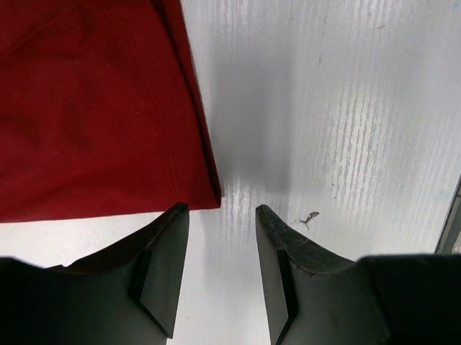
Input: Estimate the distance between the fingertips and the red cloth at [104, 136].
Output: 7.8 cm
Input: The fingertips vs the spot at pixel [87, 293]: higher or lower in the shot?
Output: higher
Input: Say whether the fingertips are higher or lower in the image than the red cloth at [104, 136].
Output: lower
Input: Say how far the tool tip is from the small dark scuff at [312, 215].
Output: 5.4 cm
